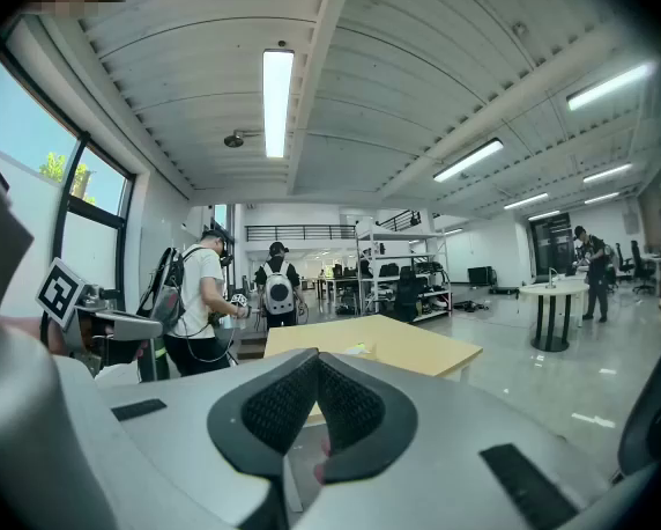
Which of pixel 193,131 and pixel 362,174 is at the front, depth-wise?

pixel 193,131

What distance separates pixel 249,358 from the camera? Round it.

about 201 centimetres

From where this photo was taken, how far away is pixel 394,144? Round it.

about 207 centimetres

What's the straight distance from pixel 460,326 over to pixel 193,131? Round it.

about 492 centimetres

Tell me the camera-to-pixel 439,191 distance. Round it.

about 351 centimetres

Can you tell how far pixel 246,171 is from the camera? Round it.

about 245 centimetres

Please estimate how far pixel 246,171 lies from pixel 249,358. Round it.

about 278 centimetres

